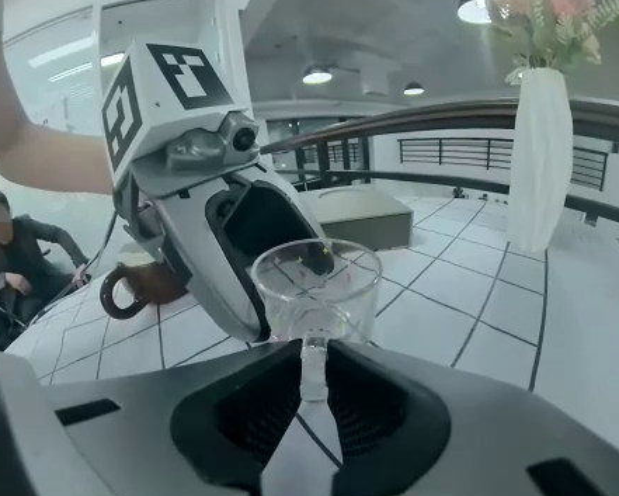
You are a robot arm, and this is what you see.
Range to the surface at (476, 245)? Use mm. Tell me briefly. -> The surface at (476, 245) appears at a camera distance of 222 mm.
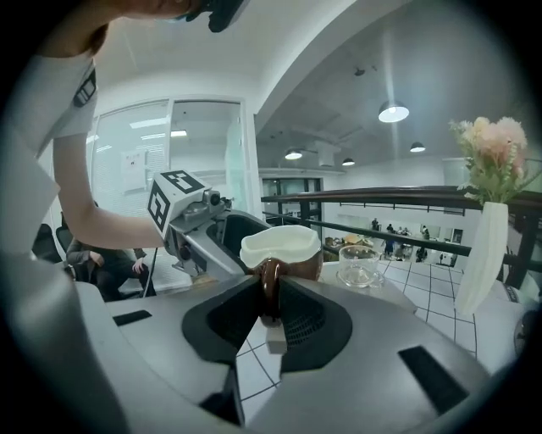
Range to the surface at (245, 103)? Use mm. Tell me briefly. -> The surface at (245, 103) appears at a camera distance of 1391 mm.
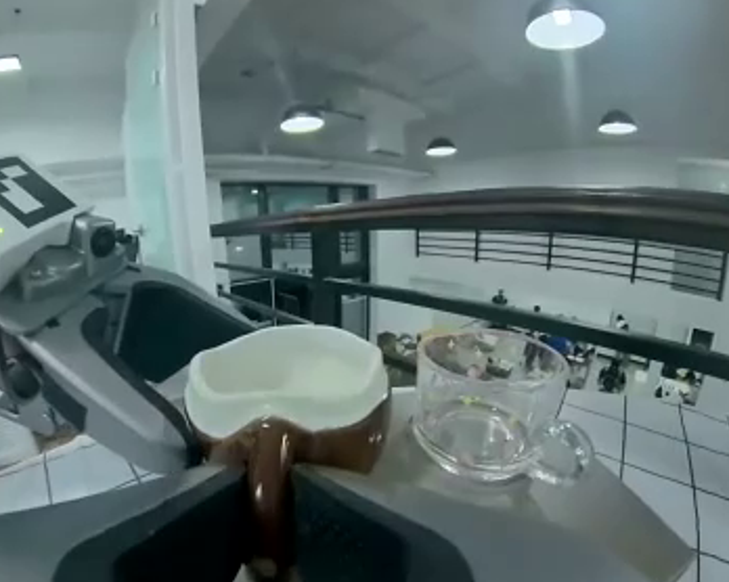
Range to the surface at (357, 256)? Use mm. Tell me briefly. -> The surface at (357, 256) appears at a camera distance of 7003 mm.
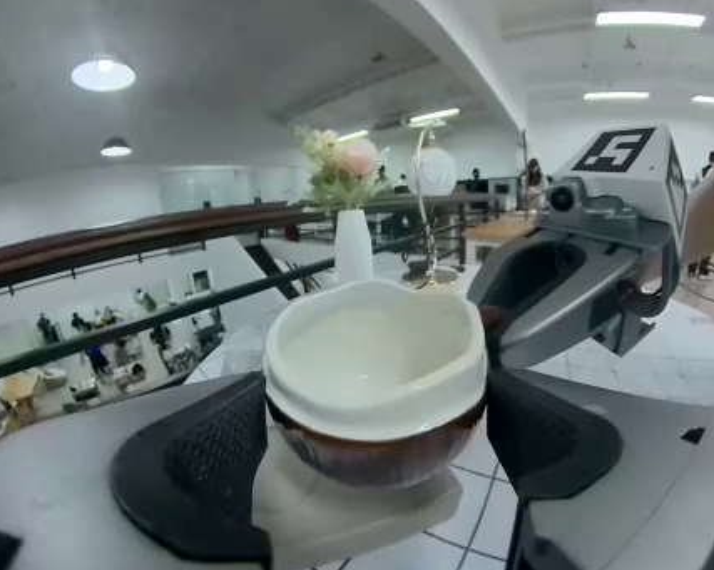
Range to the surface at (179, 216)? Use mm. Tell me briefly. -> The surface at (179, 216) appears at a camera distance of 518 mm.
